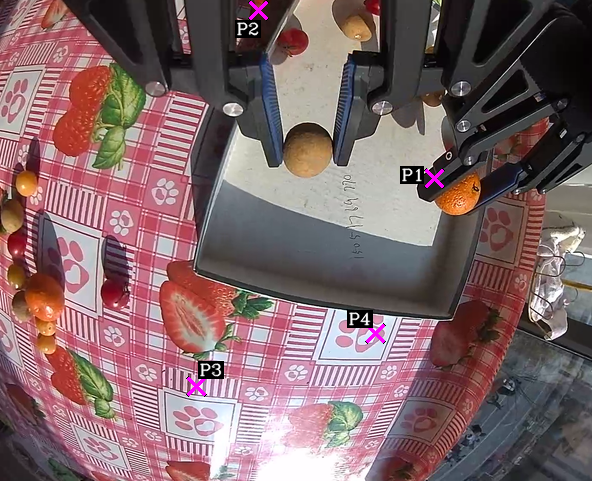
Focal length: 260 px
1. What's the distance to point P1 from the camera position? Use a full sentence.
Point P1 sits 0.141 m from the camera.
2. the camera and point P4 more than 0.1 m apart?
yes
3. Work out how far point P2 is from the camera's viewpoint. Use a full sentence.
Seen from the camera, point P2 lies at a depth of 0.150 m.
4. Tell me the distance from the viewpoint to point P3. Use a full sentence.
Point P3 appears at a camera distance of 0.185 m.
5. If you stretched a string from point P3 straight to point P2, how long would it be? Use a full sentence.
Point P2 lies at a distance from point P3 of about 0.314 m.
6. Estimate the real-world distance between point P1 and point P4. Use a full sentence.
The distance of point P1 from point P4 is about 0.143 m.
